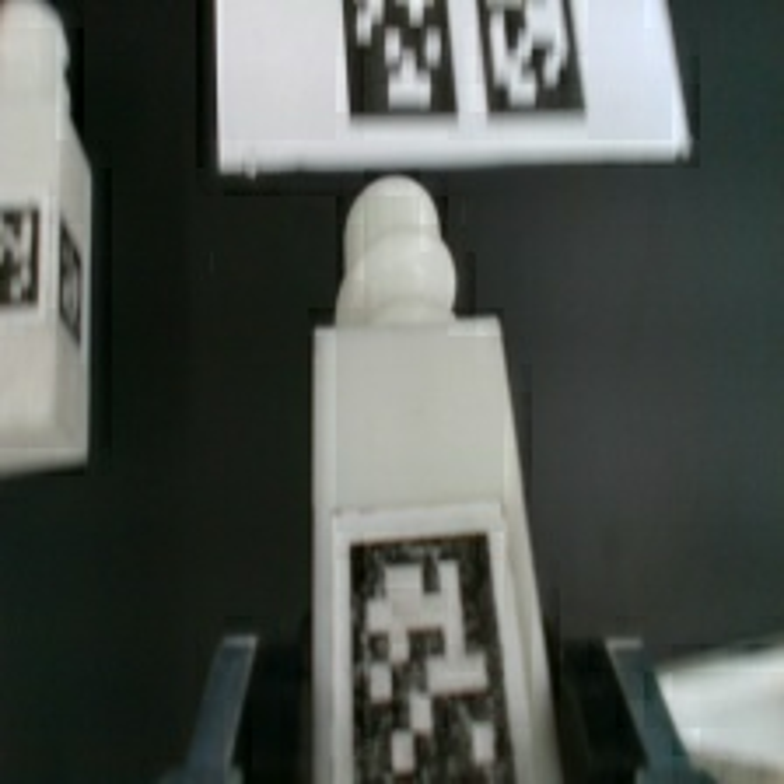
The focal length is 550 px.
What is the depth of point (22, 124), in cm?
17.8
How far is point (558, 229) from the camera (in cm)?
23.6
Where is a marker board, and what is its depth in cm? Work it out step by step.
Location: (439, 78)
Edge pixels: (220, 87), (678, 76)
Apparent span = √((678 − 220)² + (87 − 76)²) = 458 px
Physical span ≈ 20.6 cm
Distance = focal length × physical span ÷ apparent span = 550 × 20.6 ÷ 458 = 24.7 cm
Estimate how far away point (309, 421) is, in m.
0.204
